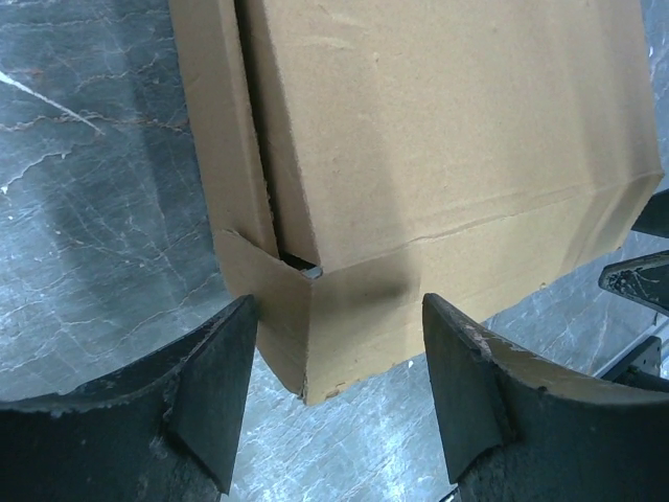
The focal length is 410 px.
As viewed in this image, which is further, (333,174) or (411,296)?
(411,296)

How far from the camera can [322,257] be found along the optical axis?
0.386 feet

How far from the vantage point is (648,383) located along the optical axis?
437 mm

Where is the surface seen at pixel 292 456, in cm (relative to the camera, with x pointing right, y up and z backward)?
(-2.7, -11.6, -22.8)

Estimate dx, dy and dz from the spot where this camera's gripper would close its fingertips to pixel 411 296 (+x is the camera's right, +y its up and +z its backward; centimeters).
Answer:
(2.9, 0.2, -0.3)

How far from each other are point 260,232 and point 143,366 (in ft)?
0.181

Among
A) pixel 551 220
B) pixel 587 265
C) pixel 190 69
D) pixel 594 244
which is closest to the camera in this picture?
pixel 190 69

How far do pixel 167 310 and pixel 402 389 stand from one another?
163 mm

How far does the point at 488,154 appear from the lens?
0.160 meters

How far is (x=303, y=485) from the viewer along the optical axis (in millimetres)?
234

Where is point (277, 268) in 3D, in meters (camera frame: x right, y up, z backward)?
(-0.020, -0.006, -0.126)

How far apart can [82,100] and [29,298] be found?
0.255 ft

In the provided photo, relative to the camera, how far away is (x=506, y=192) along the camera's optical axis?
0.167 metres

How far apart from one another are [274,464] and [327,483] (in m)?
0.043

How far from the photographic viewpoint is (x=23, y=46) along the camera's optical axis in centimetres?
14.3

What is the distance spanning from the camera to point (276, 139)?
11.8 cm

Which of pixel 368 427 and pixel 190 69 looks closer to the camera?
pixel 190 69

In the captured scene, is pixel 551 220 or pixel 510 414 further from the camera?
pixel 551 220

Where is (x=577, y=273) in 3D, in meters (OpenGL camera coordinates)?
(0.226, -0.022, -0.387)

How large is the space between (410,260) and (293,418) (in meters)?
0.133

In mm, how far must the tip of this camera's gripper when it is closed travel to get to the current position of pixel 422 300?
32

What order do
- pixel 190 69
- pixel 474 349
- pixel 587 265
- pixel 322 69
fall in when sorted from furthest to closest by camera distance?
1. pixel 587 265
2. pixel 190 69
3. pixel 322 69
4. pixel 474 349

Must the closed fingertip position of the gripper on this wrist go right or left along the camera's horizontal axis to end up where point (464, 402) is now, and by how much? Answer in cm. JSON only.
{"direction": "right", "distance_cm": 3.2}

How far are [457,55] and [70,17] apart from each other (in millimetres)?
144

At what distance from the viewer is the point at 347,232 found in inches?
4.82

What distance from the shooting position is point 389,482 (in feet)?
0.900

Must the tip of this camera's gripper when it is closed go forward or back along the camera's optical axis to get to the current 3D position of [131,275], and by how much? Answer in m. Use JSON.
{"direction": "forward", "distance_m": 0.022}
